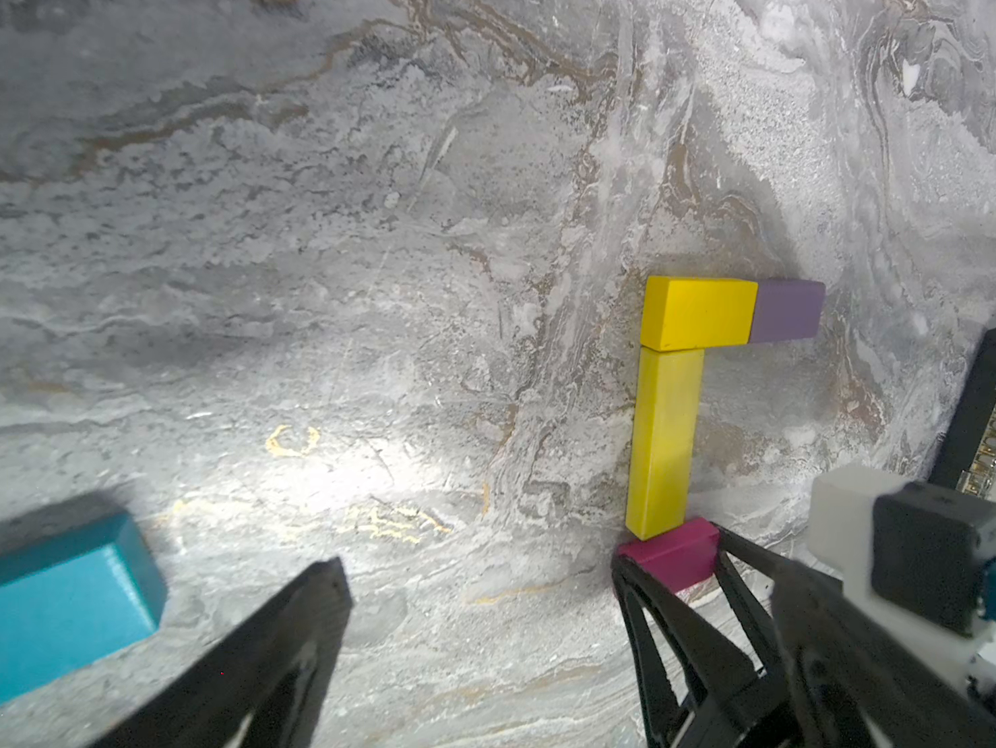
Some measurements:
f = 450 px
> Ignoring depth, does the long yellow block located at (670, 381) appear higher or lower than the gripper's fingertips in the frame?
higher
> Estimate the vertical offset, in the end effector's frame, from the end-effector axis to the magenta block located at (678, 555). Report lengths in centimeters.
down 11.4 cm
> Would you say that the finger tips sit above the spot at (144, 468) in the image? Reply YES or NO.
NO
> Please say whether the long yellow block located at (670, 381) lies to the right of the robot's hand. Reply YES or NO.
YES
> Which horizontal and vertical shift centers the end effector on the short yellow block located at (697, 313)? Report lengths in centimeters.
right 6.2 cm and up 0.4 cm
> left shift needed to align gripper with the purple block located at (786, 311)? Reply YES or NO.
NO
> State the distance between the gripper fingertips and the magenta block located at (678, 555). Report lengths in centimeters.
16.3 cm
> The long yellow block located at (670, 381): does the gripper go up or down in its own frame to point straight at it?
down
